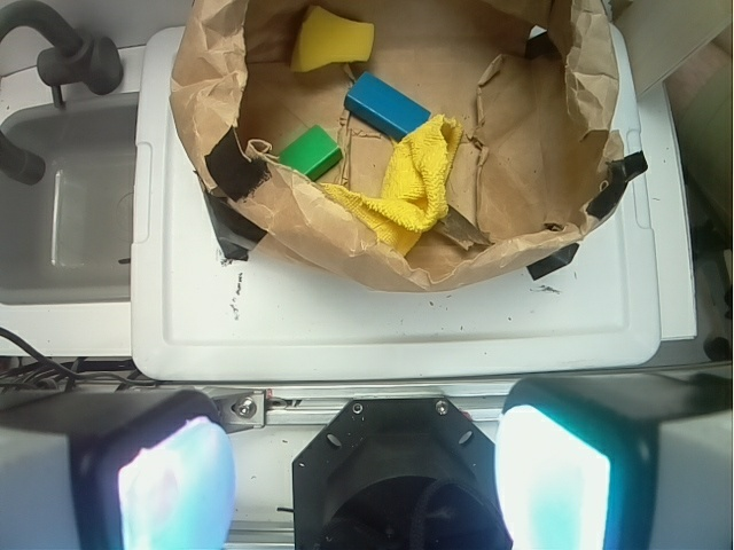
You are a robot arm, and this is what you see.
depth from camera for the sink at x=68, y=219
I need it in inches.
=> 12.2 inches.
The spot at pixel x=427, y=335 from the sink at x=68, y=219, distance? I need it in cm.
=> About 31.5 centimetres.
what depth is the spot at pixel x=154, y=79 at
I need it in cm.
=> That's 30.6 centimetres.
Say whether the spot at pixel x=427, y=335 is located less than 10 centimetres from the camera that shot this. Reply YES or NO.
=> NO
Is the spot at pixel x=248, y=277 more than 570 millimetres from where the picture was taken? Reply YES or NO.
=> NO
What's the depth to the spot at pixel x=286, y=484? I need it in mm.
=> It's 281 millimetres away.
